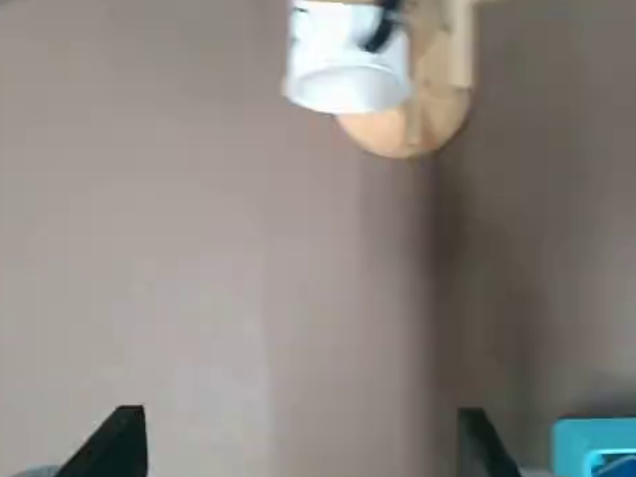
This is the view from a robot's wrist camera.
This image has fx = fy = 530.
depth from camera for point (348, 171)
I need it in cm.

~58cm

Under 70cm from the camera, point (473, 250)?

yes

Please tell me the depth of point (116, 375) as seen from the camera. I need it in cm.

~60cm

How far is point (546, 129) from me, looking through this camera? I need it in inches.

~22in

